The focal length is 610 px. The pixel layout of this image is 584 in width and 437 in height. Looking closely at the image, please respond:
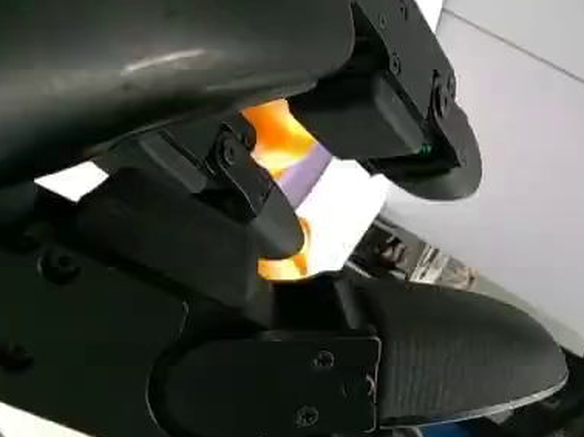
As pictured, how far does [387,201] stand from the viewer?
0.716 metres

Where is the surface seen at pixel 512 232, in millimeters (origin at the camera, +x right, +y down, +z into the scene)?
(237, 15, 635)

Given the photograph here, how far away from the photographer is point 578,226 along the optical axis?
1.913 feet

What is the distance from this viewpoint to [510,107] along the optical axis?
54.9 cm

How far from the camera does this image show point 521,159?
22.66 inches

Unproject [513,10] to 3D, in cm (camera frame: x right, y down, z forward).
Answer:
(18.6, -17.7, 49.4)

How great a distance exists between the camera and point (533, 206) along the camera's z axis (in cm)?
60.0

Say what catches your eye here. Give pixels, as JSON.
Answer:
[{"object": "ringed bread", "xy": [275, 139]}]

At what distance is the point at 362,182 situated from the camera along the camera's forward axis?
1.916 ft

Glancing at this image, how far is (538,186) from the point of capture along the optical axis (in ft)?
1.910

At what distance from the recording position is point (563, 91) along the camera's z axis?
0.510 m
